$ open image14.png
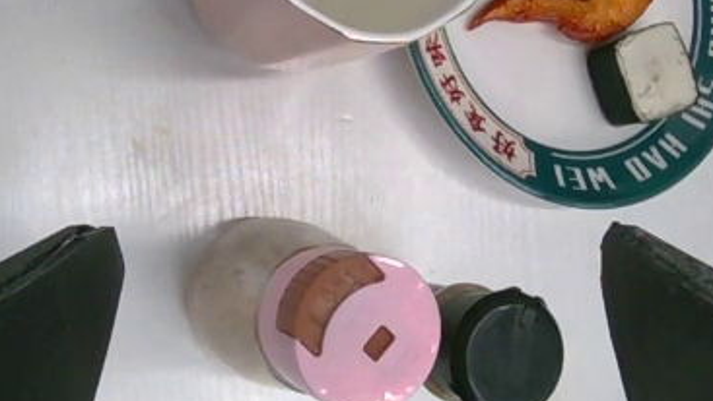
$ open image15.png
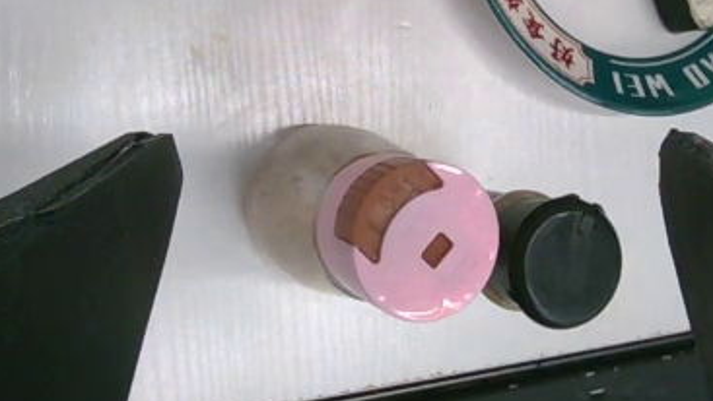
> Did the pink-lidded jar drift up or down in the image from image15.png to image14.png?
Down
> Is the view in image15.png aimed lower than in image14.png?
Yes
